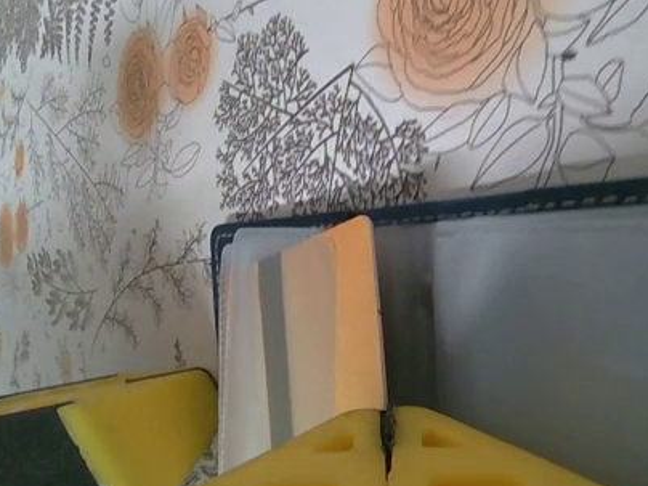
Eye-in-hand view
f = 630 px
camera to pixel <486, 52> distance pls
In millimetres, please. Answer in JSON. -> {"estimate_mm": 103}
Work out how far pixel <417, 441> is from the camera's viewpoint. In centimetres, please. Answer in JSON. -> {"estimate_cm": 8.1}
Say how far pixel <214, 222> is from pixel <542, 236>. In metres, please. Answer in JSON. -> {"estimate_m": 0.108}
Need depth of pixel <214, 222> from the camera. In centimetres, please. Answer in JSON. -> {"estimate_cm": 18.2}
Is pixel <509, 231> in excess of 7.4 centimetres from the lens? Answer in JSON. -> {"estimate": true}
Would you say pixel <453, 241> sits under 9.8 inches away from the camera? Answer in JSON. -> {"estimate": true}
